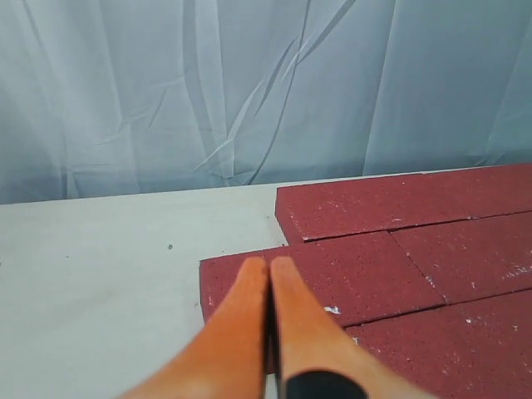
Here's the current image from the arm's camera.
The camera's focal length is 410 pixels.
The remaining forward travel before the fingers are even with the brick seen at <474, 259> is 31.4 cm.
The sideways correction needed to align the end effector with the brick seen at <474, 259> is 24.0 cm to the right.
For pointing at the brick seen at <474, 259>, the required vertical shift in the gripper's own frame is down.
